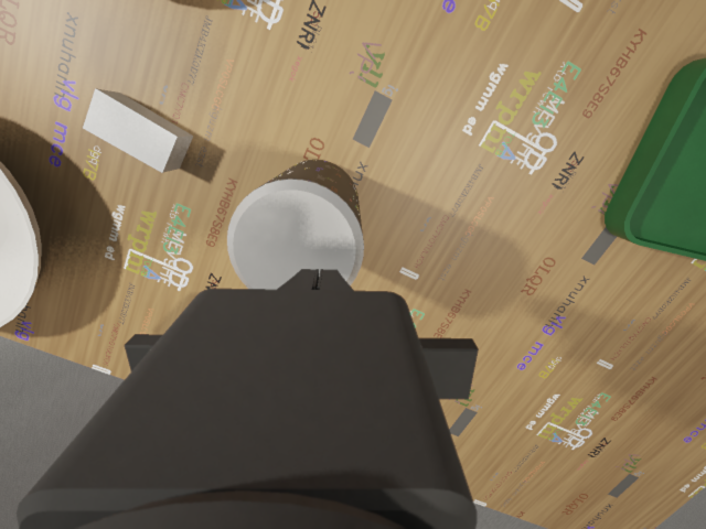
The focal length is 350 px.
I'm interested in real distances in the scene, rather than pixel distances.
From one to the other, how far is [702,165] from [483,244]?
0.17 metres

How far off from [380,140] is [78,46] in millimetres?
217

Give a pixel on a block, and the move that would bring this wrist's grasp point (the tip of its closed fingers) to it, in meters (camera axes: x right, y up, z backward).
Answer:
(137, 130), offset (-0.131, 0.097, -0.084)

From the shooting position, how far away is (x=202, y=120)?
257mm

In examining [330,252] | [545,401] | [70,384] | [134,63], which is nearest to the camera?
[330,252]

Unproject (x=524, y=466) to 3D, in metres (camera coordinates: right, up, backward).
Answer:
(0.191, -0.225, -0.387)

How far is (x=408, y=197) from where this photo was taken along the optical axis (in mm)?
278

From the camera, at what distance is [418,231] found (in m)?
0.29

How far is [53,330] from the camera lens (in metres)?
0.32

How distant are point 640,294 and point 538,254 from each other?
0.11 m

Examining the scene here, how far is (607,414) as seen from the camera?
1.184ft

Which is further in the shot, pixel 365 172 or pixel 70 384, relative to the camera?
pixel 70 384

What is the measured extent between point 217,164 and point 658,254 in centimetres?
37.1

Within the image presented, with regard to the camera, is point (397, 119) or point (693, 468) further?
point (693, 468)

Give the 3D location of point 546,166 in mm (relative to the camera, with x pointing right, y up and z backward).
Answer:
(150, 76, -270)

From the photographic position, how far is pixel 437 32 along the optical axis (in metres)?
0.24

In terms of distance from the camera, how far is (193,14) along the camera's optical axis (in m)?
0.23

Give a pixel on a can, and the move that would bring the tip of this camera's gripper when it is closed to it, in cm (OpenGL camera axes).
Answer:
(298, 226), offset (-1.1, 2.5, -1.1)

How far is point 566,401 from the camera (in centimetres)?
35.4
